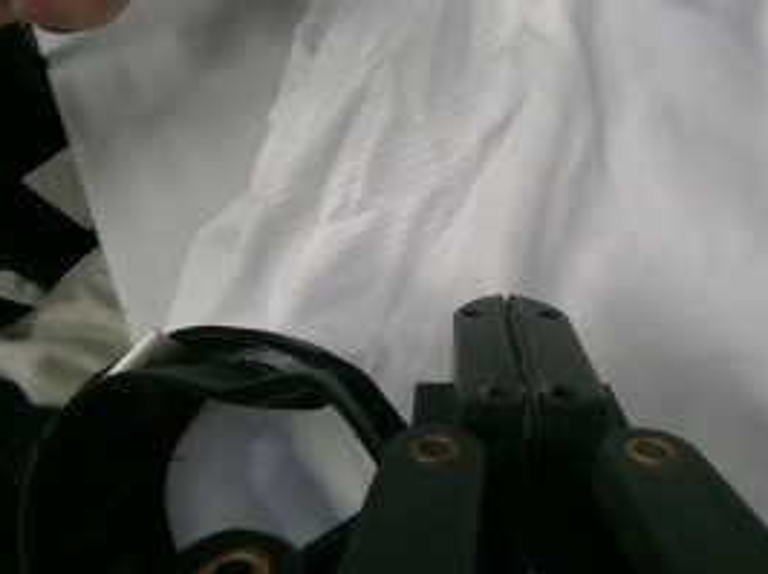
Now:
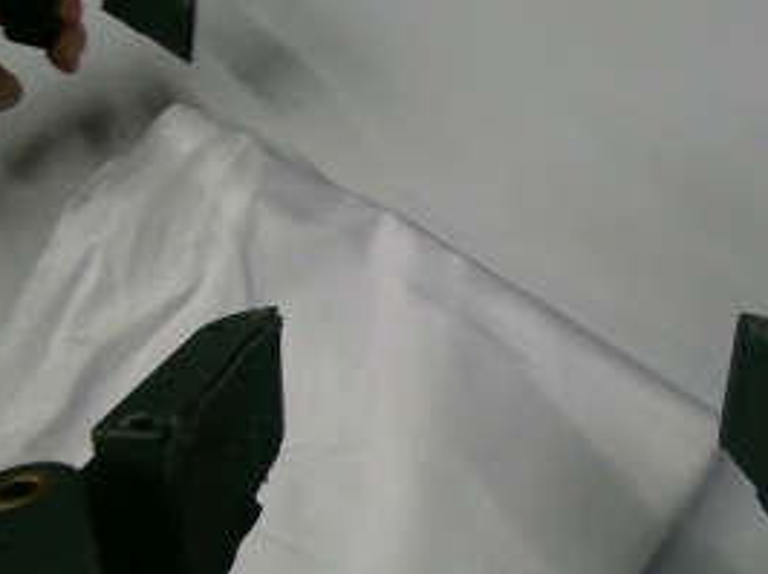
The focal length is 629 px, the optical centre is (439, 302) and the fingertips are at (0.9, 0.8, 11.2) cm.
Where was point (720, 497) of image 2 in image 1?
out of view
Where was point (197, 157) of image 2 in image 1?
out of view
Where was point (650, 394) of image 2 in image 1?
out of view
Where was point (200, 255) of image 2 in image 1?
[519, 61]
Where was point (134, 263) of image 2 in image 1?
[433, 87]
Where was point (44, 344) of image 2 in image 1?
[314, 201]
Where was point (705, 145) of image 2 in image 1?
out of view
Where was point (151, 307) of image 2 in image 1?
[465, 144]
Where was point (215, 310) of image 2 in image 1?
[551, 128]
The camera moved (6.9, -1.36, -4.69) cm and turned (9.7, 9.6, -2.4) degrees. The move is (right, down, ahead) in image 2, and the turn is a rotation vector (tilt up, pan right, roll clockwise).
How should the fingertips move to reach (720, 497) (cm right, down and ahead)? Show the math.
Same point in image 1: out of view, so can't triangulate
Depth by eye ≈ 13.5 cm
Right of the camera = (x − centre x) × depth ÷ focal length = (720 − 439) × 13.5 ÷ 629 = 6.0 cm
Down from the camera = (y − centre y) × depth ÷ focal length = (497 − 302) × 13.5 ÷ 629 = 4.2 cm
From the fingertips = (right, down, depth) − fingertips = (6.0, 4.2, 13.5) − (0.9, 0.8, 11.2) = (5.1, 3.4, 2.3) cm
Is that point where the fingertips would close? no
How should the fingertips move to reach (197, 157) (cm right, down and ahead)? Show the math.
Same point in image 1: out of view, so can't triangulate
Depth by eye ≈ 20.0 cm
Right of the camera = (x − centre x) × depth ÷ focal length = (197 − 439) × 20.0 ÷ 629 = -7.7 cm
Down from the camera = (y − centre y) × depth ÷ focal length = (157 − 302) × 20.0 ÷ 629 = -4.6 cm
From the fingertips = (right, down, depth) − fingertips = (-7.7, -4.6, 20.0) − (0.9, 0.8, 11.2) = (-8.6, -5.4, 8.8) cm
Is that point where the fingertips would close? no
